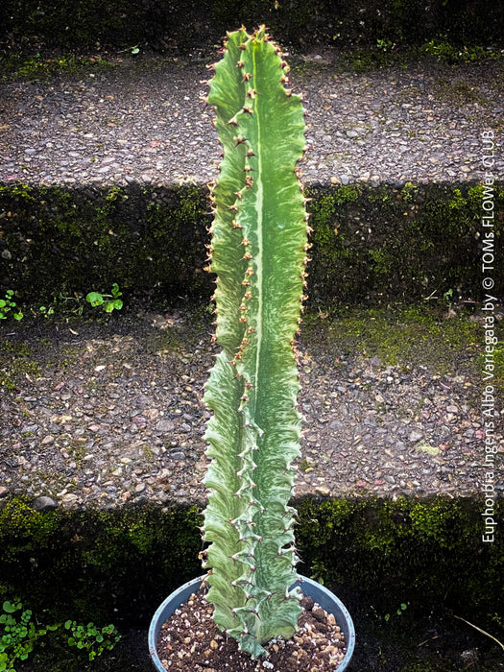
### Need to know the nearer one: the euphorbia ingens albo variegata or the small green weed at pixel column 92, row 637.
The closer one is the euphorbia ingens albo variegata.

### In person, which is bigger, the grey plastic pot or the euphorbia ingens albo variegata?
The euphorbia ingens albo variegata, I'd say.

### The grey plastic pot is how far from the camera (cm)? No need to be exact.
Approximately 88 centimetres.

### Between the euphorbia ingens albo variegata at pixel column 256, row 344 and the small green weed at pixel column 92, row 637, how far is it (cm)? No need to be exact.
41 centimetres or so.

